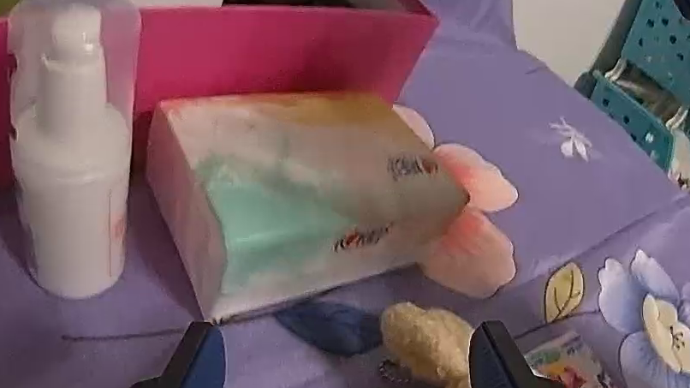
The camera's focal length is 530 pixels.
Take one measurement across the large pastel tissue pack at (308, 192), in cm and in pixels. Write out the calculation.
Actual size ≈ 9.2 cm
Edges: (279, 94), (336, 285)
Size in pixels = √((336 - 279)² + (285 - 94)²) = 199 px
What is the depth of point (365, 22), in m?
0.259
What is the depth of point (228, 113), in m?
0.224
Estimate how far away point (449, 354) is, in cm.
18.4
